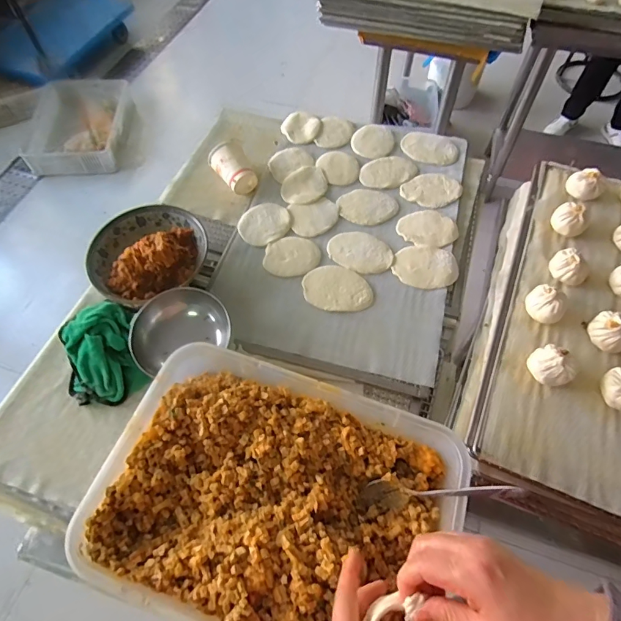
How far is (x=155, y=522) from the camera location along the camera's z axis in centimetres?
47.6

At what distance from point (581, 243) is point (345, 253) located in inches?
15.93

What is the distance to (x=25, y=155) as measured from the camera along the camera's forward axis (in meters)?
2.077

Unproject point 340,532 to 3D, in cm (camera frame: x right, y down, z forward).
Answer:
(3.3, 24.5, 46.7)

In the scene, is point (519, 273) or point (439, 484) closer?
point (439, 484)

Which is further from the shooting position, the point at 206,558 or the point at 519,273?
the point at 519,273

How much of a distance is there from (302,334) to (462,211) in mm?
407

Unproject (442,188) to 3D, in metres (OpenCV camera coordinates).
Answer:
(0.263, -0.243, 0.844)

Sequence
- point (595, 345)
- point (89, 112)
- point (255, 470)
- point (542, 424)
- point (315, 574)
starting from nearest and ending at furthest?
point (315, 574) < point (255, 470) < point (542, 424) < point (595, 345) < point (89, 112)

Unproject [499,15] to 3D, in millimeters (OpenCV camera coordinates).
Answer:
(514, -804, 1152)

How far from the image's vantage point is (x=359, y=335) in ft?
2.228

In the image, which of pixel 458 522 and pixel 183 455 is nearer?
pixel 458 522

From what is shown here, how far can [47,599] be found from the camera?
125.1cm

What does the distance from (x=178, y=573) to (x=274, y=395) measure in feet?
0.686

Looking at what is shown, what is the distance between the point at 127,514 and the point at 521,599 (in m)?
0.398

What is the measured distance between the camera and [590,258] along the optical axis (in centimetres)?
72.3

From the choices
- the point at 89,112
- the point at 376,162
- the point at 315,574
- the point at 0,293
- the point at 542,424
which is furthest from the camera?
the point at 89,112

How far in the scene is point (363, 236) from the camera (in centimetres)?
78.1

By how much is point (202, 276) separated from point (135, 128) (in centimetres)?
188.8

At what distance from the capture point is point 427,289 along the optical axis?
2.372 ft

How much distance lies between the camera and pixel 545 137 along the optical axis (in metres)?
2.015

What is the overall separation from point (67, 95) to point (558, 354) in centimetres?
257.3

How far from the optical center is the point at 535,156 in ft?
6.495
